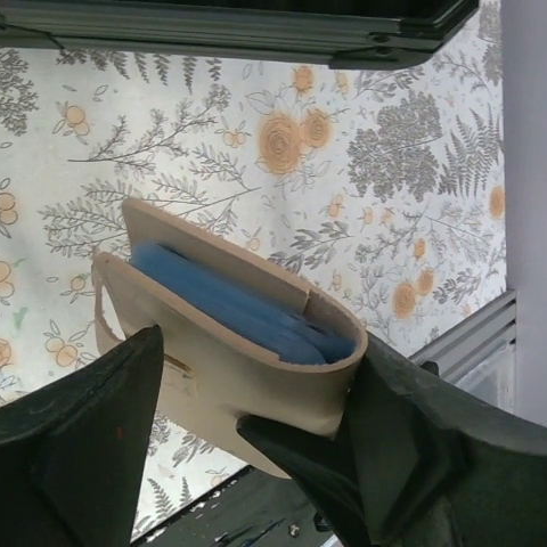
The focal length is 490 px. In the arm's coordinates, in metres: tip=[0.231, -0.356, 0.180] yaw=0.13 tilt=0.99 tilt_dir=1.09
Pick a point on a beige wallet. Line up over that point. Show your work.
Beige wallet: pixel (228, 378)
Going straight down, the gripper lands at: (255, 340)
Offset right in the image: about -0.009 m
Offset up in the image: about -0.010 m
Image right, in the arm's axes = (cos(yaw), sin(yaw)) = (cos(0.13), sin(0.13)) = (0.992, 0.130)
Image up, in the arm's axes = (-sin(yaw), cos(yaw)) = (-0.130, 0.992)
Move = offset right * image right + offset up * image up = -0.009 * (0.992, 0.130) + (-0.010) * (-0.130, 0.992) = (-0.008, -0.011) m
New position = tip + move = (0.231, -0.356) + (-0.008, -0.011) = (0.223, -0.367) m
Distance to move = sqrt((-0.008)^2 + (-0.011)^2) = 0.014 m
Lined up before the move (within 0.02 m)? 0.014 < 0.02, so yes
